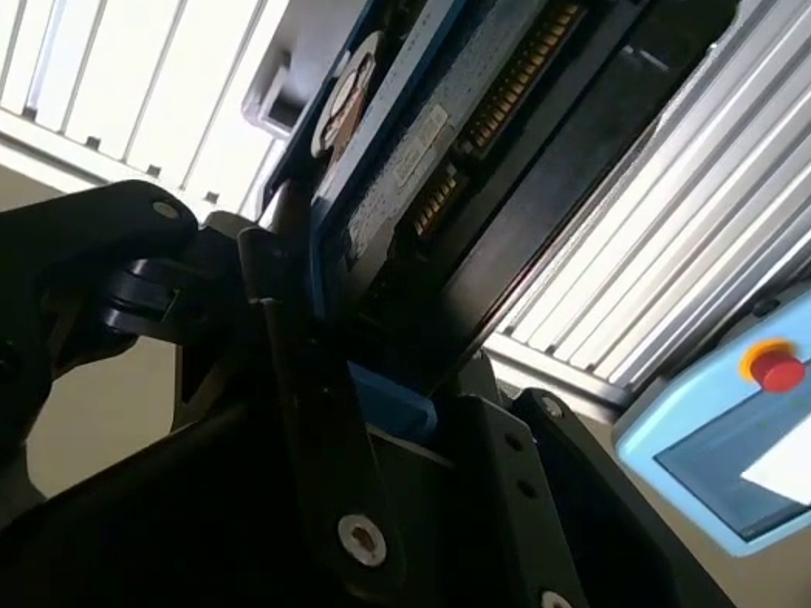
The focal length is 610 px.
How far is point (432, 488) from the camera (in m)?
0.09
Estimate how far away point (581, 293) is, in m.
0.44
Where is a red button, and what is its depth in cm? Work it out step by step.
Location: (777, 370)
Opposite edges: (777, 350), (777, 392)
Size in pixels = 392 − 350 = 42 px
Physical size ≈ 2.8 cm
Depth = focal length × physical size / size in pixels = 610 × 2.8 / 42 = 40.7 cm
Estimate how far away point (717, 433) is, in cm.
46.2
